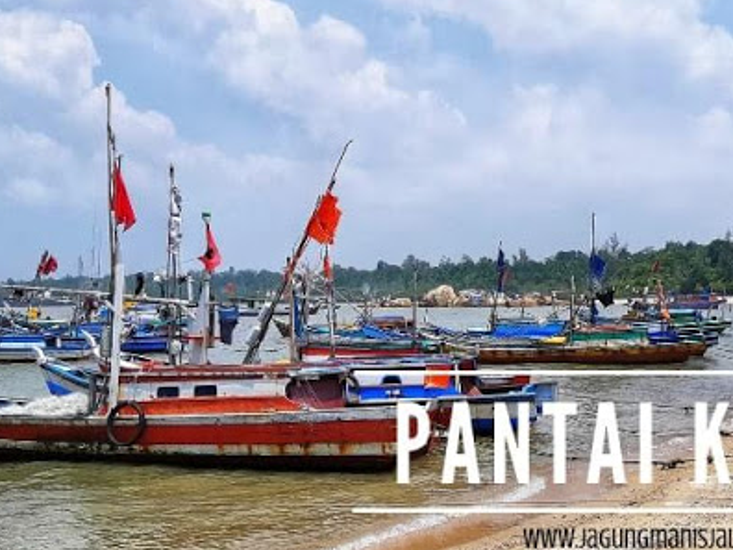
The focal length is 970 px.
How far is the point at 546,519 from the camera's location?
43.5 ft

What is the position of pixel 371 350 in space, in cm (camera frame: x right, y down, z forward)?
(22, 344, 4413)

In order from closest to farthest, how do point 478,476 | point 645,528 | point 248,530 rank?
point 645,528 → point 248,530 → point 478,476

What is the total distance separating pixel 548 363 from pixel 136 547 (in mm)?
34711

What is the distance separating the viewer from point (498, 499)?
1580 cm

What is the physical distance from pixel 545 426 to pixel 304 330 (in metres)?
17.8

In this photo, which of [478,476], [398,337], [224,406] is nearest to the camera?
[478,476]

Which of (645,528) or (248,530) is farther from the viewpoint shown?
(248,530)

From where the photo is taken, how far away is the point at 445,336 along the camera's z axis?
5218cm

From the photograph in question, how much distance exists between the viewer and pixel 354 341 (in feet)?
151

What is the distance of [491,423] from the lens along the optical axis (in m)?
22.6

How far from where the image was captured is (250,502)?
16.9 meters

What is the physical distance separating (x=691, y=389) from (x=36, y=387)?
28.0 meters

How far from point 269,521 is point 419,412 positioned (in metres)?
4.08

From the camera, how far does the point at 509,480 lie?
17261 mm

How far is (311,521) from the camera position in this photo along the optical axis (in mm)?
15283

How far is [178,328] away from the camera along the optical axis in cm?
2788

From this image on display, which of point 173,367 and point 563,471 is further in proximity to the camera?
point 173,367

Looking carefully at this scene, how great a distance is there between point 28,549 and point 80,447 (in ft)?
21.1

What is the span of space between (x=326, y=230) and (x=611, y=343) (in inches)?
983

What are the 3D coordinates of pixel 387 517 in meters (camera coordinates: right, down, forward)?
(0.33, 3.75, 15.06)

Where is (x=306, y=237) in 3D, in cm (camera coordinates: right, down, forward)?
(-153, -94, 2501)

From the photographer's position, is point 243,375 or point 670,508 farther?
point 243,375
